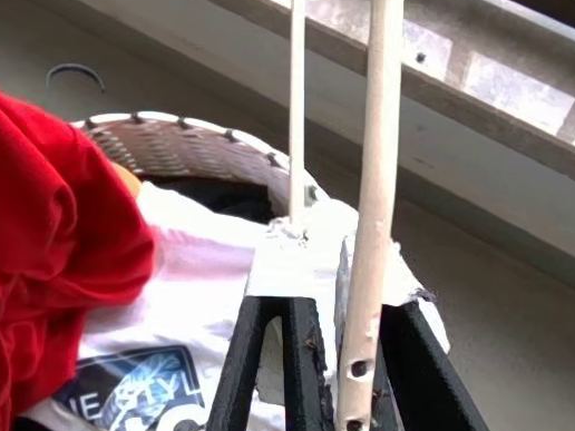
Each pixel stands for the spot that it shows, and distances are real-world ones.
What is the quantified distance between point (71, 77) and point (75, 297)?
0.603 meters

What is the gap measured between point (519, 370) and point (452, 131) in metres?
0.285

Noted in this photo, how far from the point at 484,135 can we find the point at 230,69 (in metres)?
0.317

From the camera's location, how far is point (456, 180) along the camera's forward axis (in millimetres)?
766

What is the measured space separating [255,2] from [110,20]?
12.45 inches

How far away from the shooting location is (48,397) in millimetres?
474

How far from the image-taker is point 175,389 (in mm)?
483

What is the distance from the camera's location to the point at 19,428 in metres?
0.500

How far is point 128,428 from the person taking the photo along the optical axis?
463mm

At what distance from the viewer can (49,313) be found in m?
0.445

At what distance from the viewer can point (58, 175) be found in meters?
0.383

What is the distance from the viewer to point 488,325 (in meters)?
0.808

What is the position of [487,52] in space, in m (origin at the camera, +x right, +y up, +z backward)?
(0.165, 0.134, -0.622)

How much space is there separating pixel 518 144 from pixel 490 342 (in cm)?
27.2

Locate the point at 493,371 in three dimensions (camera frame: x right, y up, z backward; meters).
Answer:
(0.224, -0.171, -0.790)

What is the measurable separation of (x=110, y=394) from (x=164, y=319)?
0.061 m

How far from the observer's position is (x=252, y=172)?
564 mm

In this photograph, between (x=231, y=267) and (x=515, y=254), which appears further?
(x=515, y=254)

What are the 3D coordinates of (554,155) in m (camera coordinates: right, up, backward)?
(0.218, 0.048, -0.607)
